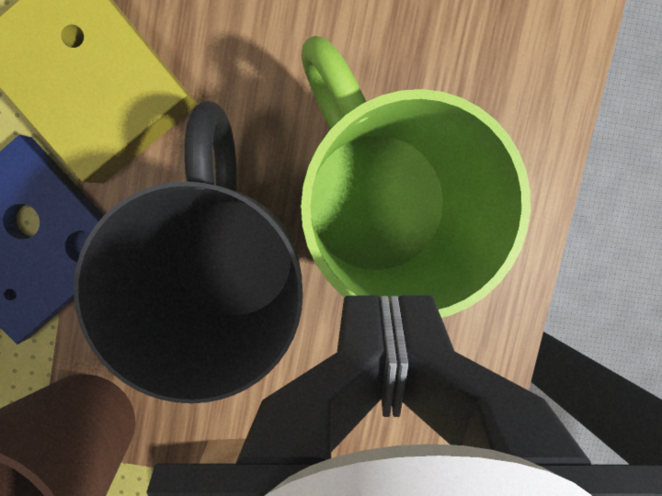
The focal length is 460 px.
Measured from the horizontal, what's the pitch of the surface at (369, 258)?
approximately 0°
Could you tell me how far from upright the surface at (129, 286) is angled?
approximately 4°
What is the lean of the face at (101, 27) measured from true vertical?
approximately 90°
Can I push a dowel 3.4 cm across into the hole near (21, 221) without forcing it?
no
